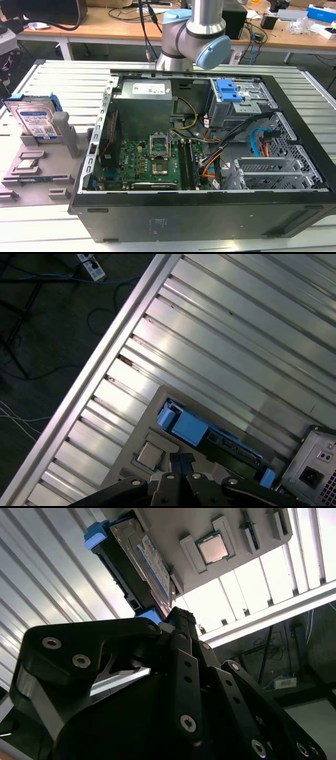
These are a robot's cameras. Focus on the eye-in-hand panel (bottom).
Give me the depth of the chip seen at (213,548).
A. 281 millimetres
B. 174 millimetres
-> A
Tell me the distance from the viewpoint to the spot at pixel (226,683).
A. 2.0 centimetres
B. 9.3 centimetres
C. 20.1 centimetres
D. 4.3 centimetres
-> B
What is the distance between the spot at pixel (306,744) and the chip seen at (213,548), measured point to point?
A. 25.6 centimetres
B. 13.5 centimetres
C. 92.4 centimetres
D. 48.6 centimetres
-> A
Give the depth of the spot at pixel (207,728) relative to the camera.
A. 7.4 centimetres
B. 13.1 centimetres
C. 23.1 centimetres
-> A
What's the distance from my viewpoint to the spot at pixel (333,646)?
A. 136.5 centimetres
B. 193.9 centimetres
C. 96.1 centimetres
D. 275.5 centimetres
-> A
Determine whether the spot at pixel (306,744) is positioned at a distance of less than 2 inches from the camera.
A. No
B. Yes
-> A
